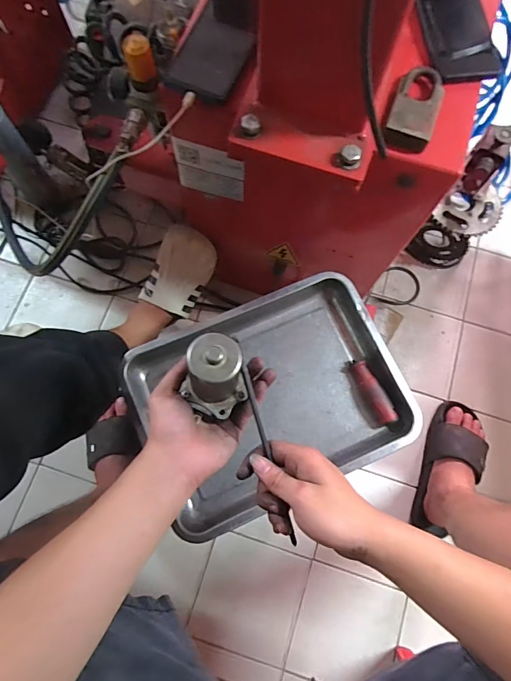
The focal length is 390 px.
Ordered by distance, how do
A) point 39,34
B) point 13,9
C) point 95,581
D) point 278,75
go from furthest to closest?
point 39,34
point 13,9
point 278,75
point 95,581

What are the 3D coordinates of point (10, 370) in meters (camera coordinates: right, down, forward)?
(-0.256, 0.031, 0.412)

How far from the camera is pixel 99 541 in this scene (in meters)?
0.31

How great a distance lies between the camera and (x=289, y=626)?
76.2 centimetres

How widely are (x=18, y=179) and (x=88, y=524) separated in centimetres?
84.2

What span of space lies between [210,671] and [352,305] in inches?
28.43

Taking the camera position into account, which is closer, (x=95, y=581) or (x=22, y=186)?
(x=95, y=581)

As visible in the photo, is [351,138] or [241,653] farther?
[241,653]

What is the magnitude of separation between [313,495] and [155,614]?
10.64 inches

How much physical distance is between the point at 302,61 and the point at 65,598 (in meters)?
0.52

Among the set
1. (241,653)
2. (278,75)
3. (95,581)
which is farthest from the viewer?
(241,653)

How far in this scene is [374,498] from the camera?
31.58 inches

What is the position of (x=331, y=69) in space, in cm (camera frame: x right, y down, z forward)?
(7.7, -27.5, 39.9)

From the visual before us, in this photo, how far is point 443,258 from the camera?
36.60 inches

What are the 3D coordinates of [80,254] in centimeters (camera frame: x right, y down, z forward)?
(-40.9, -20.2, 92.3)

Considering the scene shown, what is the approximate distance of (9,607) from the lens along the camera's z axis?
0.27m

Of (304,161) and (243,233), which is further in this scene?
(243,233)

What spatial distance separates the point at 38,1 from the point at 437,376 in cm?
124.7

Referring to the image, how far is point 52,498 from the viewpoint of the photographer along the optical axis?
87.3 centimetres

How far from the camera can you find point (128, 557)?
31.9cm

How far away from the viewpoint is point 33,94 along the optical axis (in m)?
0.93

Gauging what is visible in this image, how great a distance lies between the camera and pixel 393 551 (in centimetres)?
32.0

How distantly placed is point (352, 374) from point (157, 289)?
0.40 m
